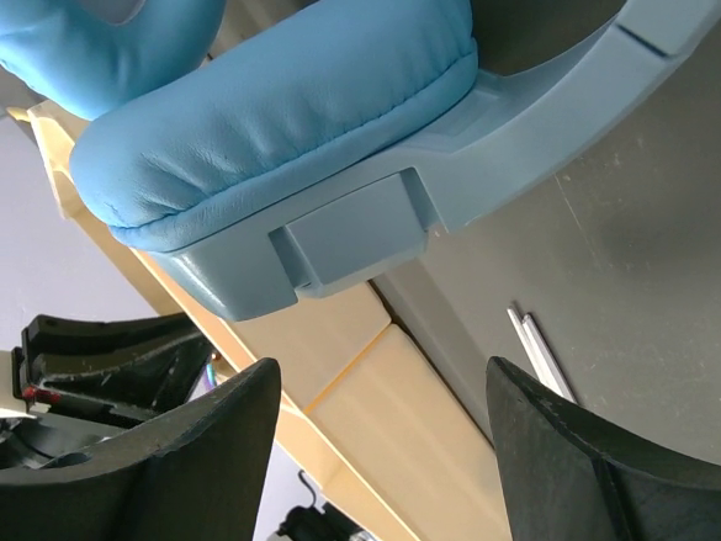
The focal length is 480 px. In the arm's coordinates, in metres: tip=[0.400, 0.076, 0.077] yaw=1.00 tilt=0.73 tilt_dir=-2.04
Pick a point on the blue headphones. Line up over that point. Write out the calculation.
Blue headphones: at (285, 111)
Where the gripper would land: (494, 255)
Error right in the image ~ -0.006 m
Error up in the image ~ 0.090 m
Image right, in the arm's axes = (cos(yaw), sin(yaw)) = (cos(1.00), sin(1.00)) = (0.540, 0.841)
Image up, in the arm's axes = (-sin(yaw), cos(yaw)) = (-0.841, 0.540)
Move = error right * image right + error up * image up = -0.006 * (0.540, 0.841) + 0.090 * (-0.841, 0.540) = (-0.079, 0.044) m
New position = tip + move = (0.400, 0.076) + (-0.079, 0.044) = (0.321, 0.120) m
Length of the move = sqrt((-0.079)**2 + 0.044**2) = 0.090 m
Lined up before the move (within 0.02 m)? 0.090 >= 0.02, so no
